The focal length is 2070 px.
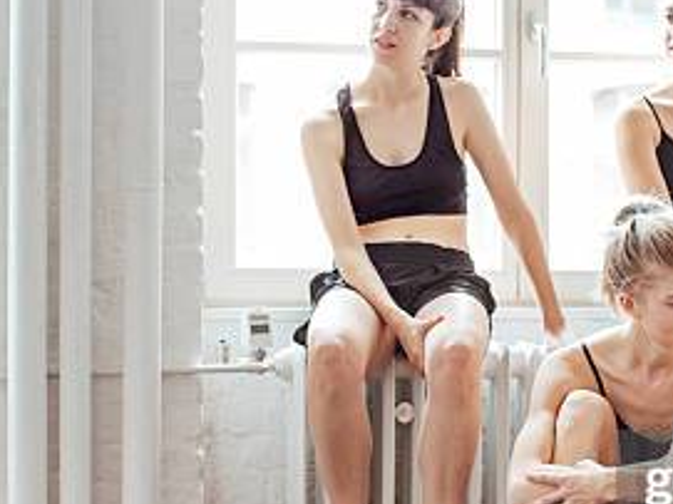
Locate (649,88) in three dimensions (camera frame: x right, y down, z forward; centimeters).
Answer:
(79, -42, 521)

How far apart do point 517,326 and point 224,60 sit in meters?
0.96

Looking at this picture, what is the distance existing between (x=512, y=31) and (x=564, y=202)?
45cm

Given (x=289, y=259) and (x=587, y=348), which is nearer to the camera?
(x=587, y=348)

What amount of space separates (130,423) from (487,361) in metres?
0.83

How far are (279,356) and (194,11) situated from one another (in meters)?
0.79

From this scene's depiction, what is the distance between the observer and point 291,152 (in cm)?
507

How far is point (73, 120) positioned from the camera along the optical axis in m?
4.42

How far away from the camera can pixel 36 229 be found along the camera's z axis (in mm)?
4391

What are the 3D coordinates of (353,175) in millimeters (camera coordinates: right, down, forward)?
(39, -170, 4585)

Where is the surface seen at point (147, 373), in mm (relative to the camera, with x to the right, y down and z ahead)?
(-401, 259, 4426)

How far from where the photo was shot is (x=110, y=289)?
14.8 ft

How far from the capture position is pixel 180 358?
4556 millimetres

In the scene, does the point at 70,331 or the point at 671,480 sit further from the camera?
the point at 70,331

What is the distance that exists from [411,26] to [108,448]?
114cm

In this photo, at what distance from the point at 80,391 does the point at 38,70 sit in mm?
679

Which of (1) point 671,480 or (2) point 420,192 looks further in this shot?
(2) point 420,192

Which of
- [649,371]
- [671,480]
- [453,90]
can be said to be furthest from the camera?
[453,90]

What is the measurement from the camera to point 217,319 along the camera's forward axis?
4.92m

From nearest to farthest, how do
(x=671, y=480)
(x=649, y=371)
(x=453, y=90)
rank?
(x=671, y=480) < (x=649, y=371) < (x=453, y=90)

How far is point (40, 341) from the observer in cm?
439

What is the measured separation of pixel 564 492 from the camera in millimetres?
3727

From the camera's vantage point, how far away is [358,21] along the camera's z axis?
510 centimetres
